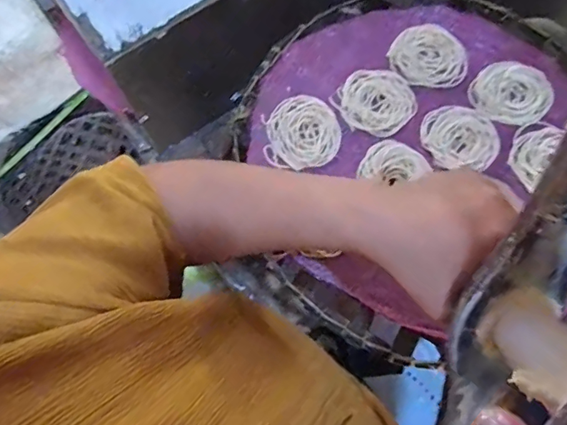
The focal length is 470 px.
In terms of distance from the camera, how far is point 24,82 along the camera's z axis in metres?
1.309

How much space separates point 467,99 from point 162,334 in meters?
0.378

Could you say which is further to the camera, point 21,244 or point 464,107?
point 464,107

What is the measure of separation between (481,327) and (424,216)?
65 millimetres

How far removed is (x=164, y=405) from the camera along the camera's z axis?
9.26 inches

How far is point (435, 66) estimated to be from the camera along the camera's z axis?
479 millimetres

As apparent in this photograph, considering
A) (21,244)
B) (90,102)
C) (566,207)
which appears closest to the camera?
(566,207)

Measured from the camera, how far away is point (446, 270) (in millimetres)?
263

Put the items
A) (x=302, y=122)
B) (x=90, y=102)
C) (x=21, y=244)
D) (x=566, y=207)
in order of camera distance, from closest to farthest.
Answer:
(x=566, y=207) → (x=21, y=244) → (x=302, y=122) → (x=90, y=102)

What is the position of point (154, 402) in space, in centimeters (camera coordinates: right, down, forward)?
(-6.1, 8.9, 23.4)

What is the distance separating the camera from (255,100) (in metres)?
0.460

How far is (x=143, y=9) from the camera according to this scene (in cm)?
45.7

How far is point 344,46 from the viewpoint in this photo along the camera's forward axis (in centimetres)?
48.6

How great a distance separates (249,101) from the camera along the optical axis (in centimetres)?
45.9

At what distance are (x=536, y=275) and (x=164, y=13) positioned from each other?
398 mm

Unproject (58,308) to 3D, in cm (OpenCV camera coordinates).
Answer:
(-10.4, 4.3, 22.6)

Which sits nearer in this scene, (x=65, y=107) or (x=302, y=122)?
(x=302, y=122)

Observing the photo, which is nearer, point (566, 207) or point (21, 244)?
point (566, 207)

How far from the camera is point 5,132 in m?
1.433

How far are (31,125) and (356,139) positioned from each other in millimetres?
1353

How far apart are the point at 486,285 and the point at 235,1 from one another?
1.288ft

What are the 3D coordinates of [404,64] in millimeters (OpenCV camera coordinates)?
(128, -156, 479)

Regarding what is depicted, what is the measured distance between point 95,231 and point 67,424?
10.7 centimetres
